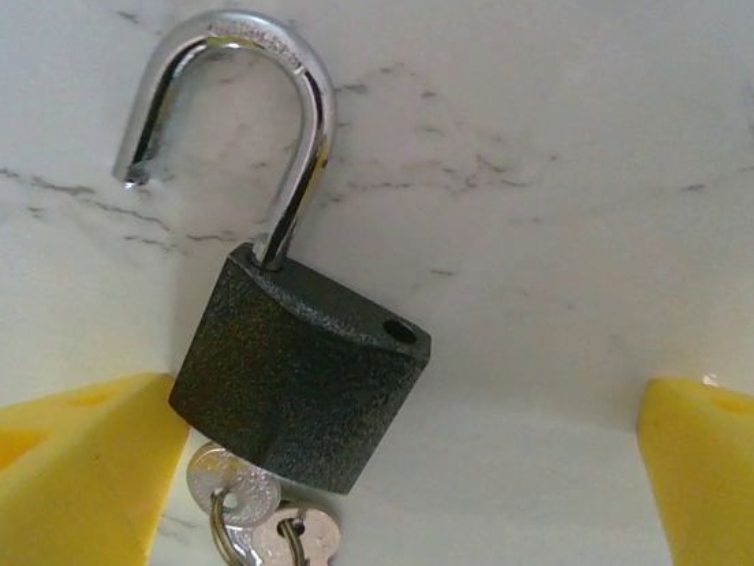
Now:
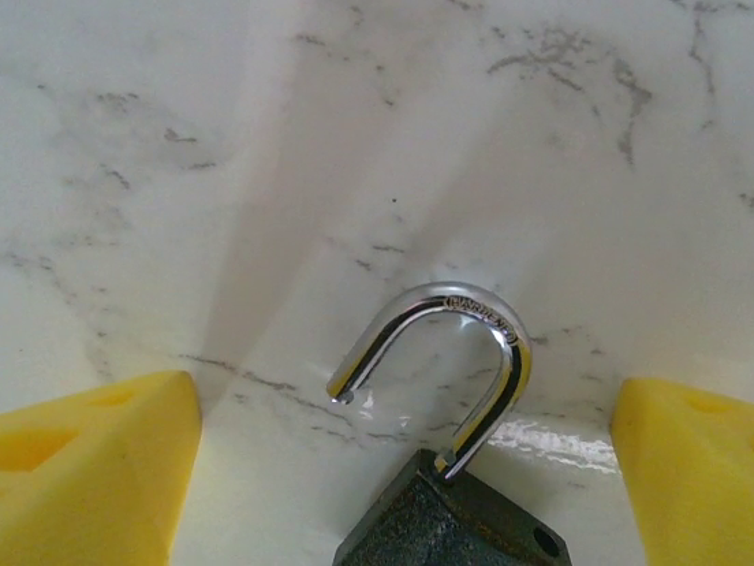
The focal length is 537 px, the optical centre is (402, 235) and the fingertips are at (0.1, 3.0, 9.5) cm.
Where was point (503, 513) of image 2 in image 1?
[342, 302]
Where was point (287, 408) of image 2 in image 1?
[91, 217]
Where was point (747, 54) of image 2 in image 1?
out of view
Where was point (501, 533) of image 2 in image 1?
[335, 318]
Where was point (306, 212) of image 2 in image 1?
out of view
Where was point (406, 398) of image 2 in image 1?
[220, 187]
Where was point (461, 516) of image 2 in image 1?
[278, 297]
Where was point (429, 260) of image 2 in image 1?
out of view
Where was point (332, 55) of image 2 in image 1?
out of view
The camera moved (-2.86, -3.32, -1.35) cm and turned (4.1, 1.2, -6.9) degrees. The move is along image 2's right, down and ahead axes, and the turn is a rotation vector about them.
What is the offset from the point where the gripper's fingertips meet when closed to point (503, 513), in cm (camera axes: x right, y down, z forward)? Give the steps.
In image 1: (342, 302)
Lens distortion: small
Without the rotation = (342, 302) rotated by (-4.1, -1.2, 6.9) degrees = (320, 333)
Disparity in x = 320 − 503 = -183 px
Pixels from centre = 320 − 402 = -82 px
Depth = (focal length × move right − pixels from centre × move ahead) / disparity = (537 × (-2.86) − (-82) × (-1.35)) / (-183) = (-1535.82 − 110.7) / (-183) = -1646.52 / (-183) = 9.0 cm
Right of the camera = (x − centre x) × depth / focal length = (503 − 402) × 9.0 / 537 = 1.7 cm
Down from the camera = (y − centre y) × depth / focal length = (513 − 235) × 9.0 / 537 = 4.7 cm
From the fingertips = (right, down, depth) − fingertips = (1.7, 4.7, 9.0) − (0.1, 3.0, 9.5) = (1.6, 1.7, -0.5) cm
Between the fingers? maybe
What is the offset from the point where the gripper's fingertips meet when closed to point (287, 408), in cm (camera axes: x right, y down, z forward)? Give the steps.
In image 1: (91, 217)
Lens distortion: small
Without the rotation = (91, 217) rotated by (-4.1, -1.2, 6.9) degrees = (79, 217)
Disparity in x = 79 − 287 = -208 px
Pixels from centre = 79 − 402 = -323 px
Depth = (focal length × move right − pixels from centre × move ahead) / disparity = (537 × (-2.86) − (-323) × (-1.35)) / (-208) = (-1535.82 − 436.05) / (-208) = -1971.87 / (-208) = 9.5 cm
Right of the camera = (x − centre x) × depth / focal length = (287 − 402) × 9.5 / 537 = -2.0 cm
Down from the camera = (y − centre y) × depth / focal length = (408 − 235) × 9.5 / 537 = 3.1 cm
From the fingertips = (right, down, depth) − fingertips = (-2.0, 3.1, 9.5) − (0.1, 3.0, 9.5) = (-2.1, 0.1, 0.0) cm
Between the fingers? maybe
